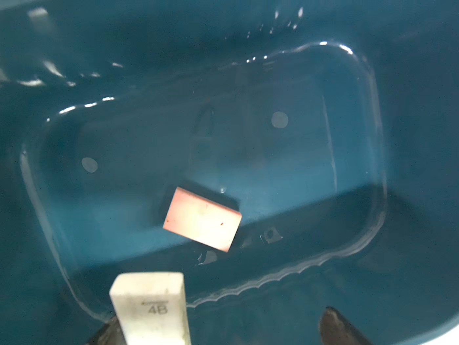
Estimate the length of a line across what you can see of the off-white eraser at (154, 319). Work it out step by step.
True span ≈ 2.3 cm
Opposite edges: (120, 324), (186, 316)
Span in the image = √((186 − 120)² + (324 − 316)²) = 66 px
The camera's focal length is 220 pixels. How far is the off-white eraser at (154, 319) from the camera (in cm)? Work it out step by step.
Depth = focal length × true span ÷ span in the image = 220 × 2.3 ÷ 66 = 7.7 cm
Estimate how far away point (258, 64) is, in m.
0.131
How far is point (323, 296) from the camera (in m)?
0.137
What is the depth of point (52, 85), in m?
0.105
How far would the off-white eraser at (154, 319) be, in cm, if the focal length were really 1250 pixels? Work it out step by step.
Depth = focal length × true span ÷ span in the image = 1250 × 2.3 ÷ 66 = 43.6 cm
